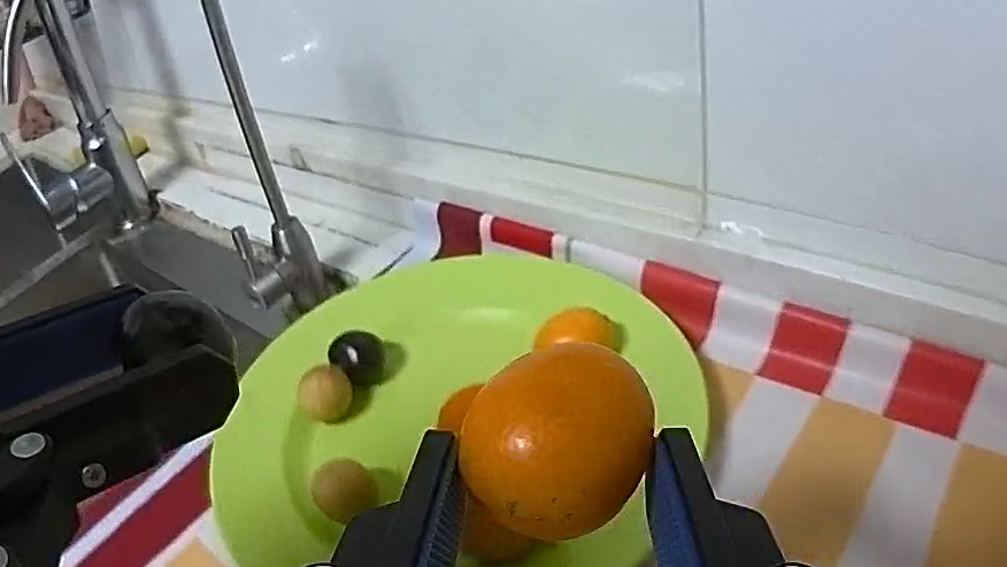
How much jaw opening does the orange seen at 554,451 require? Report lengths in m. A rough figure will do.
0.03 meters
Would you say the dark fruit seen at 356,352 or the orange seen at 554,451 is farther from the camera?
the dark fruit
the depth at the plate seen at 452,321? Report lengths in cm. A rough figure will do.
36 centimeters
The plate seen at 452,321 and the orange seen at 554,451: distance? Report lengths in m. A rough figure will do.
0.26 meters
